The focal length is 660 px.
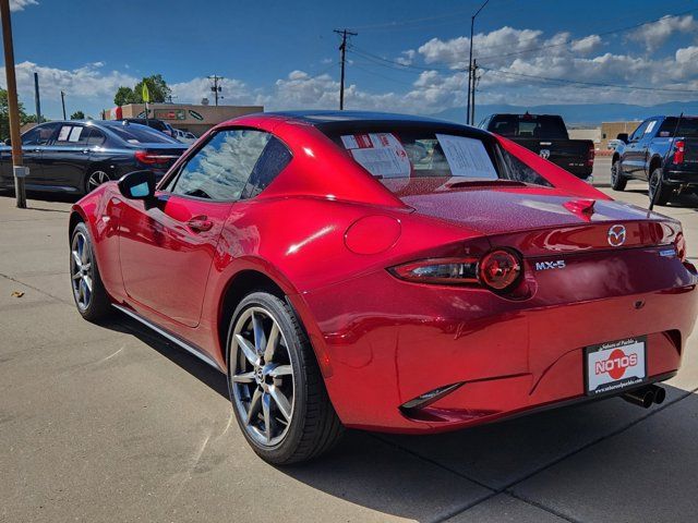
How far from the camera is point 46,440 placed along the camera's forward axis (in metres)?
2.89

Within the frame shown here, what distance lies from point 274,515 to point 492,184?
5.48 feet

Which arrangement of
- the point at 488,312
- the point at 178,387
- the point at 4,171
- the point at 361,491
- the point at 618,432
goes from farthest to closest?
the point at 4,171
the point at 178,387
the point at 618,432
the point at 361,491
the point at 488,312

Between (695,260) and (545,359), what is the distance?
5487 millimetres

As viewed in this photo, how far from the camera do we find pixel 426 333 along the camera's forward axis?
6.95 ft

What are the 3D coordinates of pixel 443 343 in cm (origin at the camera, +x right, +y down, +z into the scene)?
(30, 26, 211)

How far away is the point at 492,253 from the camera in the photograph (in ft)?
7.08

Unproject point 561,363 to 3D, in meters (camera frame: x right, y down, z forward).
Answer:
(0.73, 0.35, 2.26)

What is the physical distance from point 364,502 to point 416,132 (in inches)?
69.9

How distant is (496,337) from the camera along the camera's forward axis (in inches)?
83.9

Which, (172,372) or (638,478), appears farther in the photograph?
(172,372)

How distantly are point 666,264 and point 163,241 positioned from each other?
234cm

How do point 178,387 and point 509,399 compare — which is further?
point 178,387

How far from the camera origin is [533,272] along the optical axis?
7.27 feet

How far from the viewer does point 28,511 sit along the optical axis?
7.73ft

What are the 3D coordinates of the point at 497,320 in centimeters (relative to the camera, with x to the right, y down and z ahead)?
(48, 19, 212)

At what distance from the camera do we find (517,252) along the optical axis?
7.20 feet

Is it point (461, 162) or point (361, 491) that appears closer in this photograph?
point (361, 491)

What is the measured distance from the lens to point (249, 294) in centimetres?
272

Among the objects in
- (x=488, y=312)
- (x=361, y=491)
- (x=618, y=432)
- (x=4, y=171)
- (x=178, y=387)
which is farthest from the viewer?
(x=4, y=171)

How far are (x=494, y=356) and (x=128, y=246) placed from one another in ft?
8.01

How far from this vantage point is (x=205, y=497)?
8.02ft

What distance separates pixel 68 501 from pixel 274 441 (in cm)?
78
